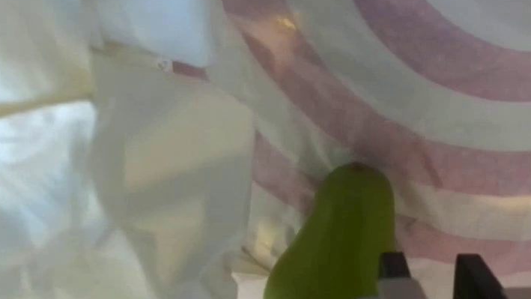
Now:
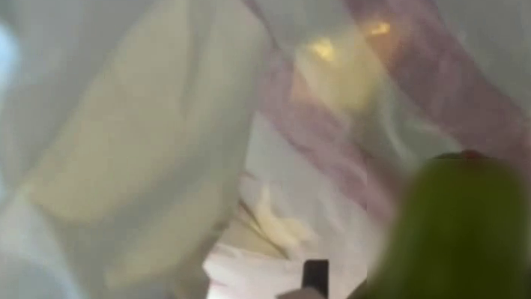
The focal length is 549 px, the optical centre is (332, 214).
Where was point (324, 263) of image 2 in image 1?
on the gripper
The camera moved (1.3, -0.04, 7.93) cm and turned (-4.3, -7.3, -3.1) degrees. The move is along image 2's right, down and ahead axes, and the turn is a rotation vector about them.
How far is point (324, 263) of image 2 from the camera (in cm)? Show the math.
Match in image 1: it moves with the camera, so can't triangulate
Depth ~ 15.6 cm
